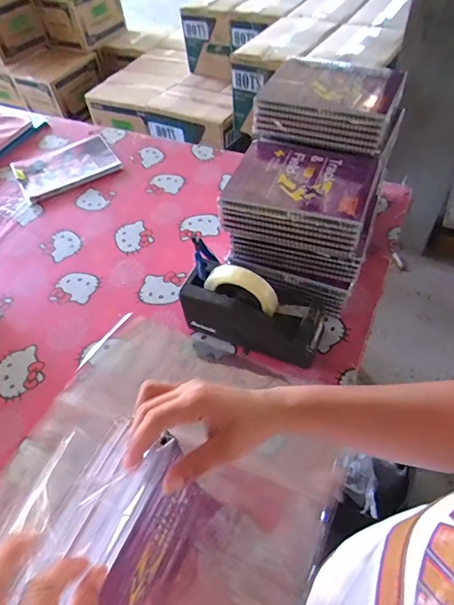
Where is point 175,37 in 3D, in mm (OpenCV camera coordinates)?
(-286, -1484, 2284)

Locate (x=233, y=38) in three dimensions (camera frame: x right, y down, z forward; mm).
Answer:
(30, -1196, 1842)

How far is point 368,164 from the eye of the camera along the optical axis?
2.014 ft

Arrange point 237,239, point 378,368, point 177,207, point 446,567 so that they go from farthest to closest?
point 378,368 > point 177,207 > point 237,239 > point 446,567

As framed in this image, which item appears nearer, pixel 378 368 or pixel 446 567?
pixel 446 567

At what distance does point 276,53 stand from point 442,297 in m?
1.11

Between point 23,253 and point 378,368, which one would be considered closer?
point 23,253

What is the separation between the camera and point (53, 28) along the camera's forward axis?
7.591 feet

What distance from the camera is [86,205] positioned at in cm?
86.1

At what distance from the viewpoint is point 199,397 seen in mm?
313

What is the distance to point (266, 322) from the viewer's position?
0.55m

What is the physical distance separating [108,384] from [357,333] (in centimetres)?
38.4

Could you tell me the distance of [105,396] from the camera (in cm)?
60.2

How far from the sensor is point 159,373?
62.2 centimetres

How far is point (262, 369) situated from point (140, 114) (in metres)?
1.81

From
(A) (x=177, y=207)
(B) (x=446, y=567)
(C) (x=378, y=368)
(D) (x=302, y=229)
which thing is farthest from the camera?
(C) (x=378, y=368)

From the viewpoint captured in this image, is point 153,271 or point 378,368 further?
point 378,368

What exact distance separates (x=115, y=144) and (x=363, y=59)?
36.76 inches

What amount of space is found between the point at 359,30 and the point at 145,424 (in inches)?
67.17

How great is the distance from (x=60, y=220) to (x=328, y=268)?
0.56 metres

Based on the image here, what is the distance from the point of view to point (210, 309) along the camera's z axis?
1.875ft

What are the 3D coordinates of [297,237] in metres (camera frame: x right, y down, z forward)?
(0.099, -0.091, 0.566)

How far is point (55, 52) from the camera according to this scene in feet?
7.83
